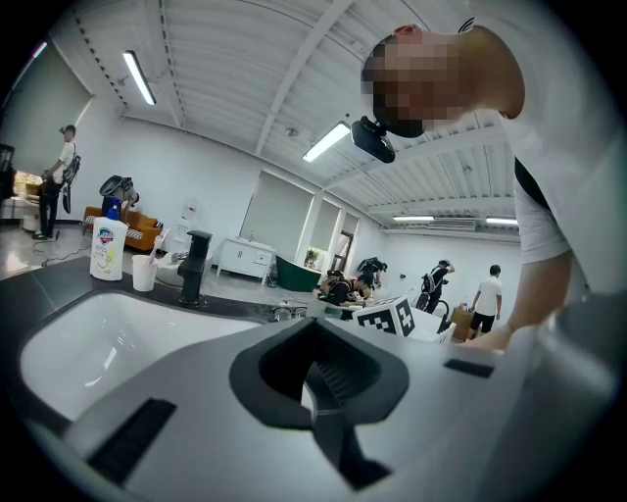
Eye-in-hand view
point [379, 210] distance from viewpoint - 414.3 cm
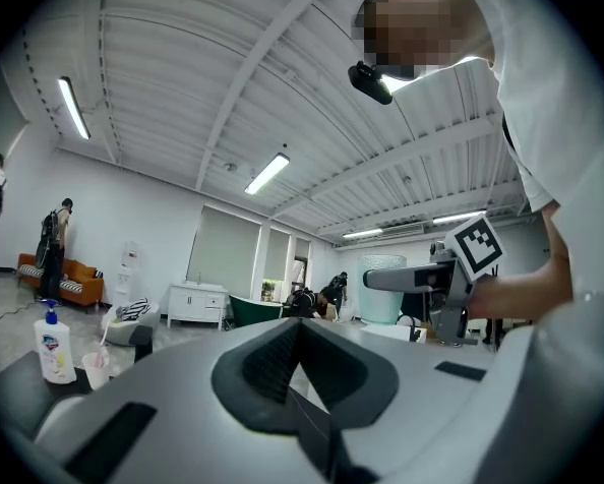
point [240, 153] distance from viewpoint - 209.3 cm
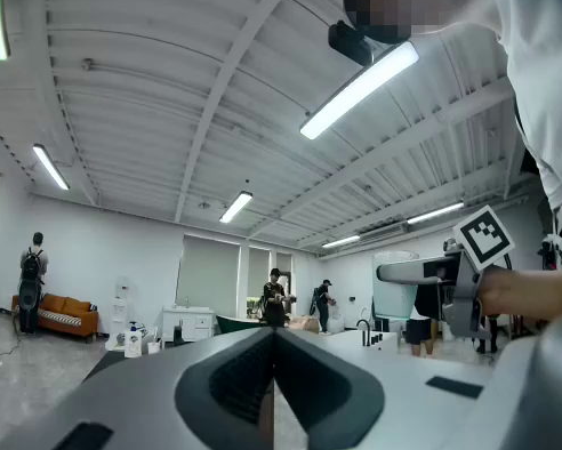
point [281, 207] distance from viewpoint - 353.9 cm
